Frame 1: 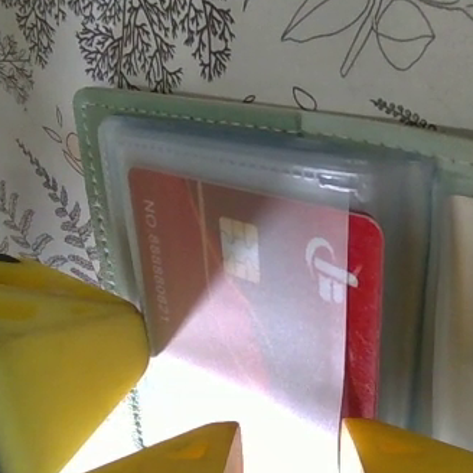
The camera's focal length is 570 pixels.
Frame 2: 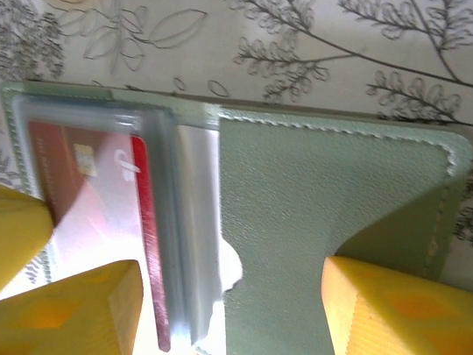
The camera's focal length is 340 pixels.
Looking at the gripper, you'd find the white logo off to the left in this shot.
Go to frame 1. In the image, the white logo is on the right.
